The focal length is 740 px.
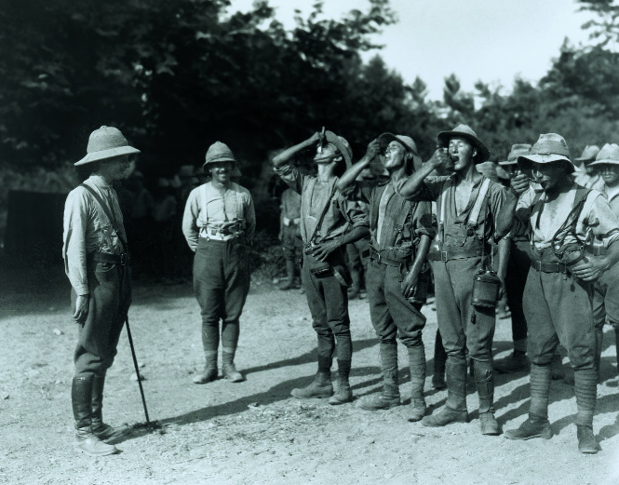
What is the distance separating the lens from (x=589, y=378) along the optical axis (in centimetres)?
524

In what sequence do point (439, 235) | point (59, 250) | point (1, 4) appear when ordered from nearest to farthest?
point (439, 235)
point (1, 4)
point (59, 250)

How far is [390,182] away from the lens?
6.22m

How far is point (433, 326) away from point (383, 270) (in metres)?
3.92

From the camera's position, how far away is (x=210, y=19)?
44.0 ft

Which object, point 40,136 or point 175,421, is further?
point 40,136

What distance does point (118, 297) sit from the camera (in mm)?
5584

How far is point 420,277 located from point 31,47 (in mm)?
8363

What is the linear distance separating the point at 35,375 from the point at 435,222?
178 inches

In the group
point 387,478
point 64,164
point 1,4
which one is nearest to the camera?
point 387,478

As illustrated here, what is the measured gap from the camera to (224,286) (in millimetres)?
7470

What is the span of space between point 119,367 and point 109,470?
3048 mm

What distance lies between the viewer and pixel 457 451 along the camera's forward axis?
5304mm

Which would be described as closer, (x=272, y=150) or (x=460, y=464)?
(x=460, y=464)

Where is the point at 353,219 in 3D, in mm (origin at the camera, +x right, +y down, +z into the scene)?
(384, -204, 6476)

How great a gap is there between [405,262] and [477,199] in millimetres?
799

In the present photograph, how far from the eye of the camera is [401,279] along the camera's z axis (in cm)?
598

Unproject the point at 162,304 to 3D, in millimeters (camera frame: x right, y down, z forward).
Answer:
(-2300, 975, 11551)

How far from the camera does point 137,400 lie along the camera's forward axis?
6.84 m

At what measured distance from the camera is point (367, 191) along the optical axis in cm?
803

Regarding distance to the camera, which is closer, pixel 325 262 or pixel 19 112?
pixel 325 262

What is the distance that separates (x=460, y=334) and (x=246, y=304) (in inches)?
244

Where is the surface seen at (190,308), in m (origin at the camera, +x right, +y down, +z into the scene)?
(-1.82, 1.01, 11.31)
